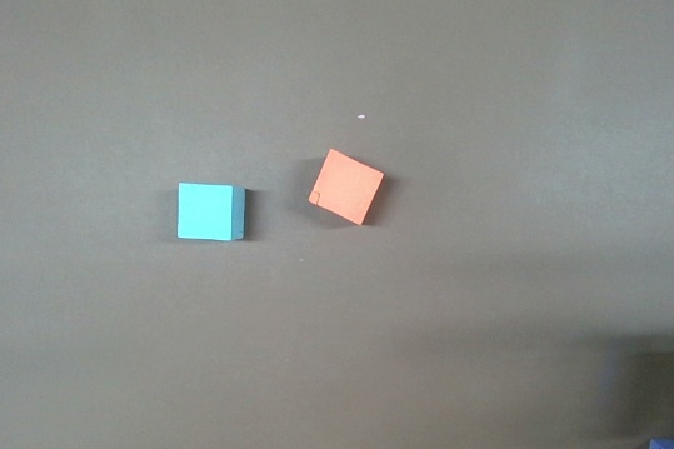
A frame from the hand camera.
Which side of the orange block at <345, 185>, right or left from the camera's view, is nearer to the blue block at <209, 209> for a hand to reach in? left
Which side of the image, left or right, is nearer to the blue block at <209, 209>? left
